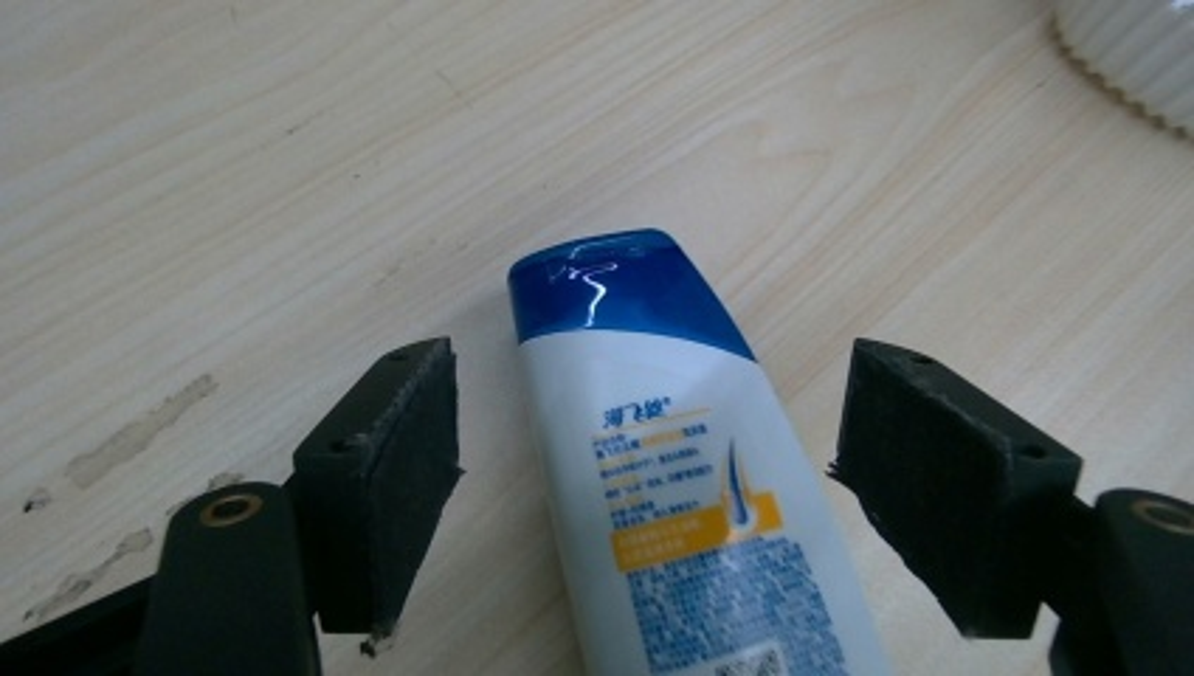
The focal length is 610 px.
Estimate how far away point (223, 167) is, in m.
0.181
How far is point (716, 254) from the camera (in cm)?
17.8
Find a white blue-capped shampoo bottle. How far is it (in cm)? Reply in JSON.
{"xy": [713, 592], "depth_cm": 11.4}
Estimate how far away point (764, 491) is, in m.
0.124
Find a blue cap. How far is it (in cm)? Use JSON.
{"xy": [612, 283], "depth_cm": 13.6}
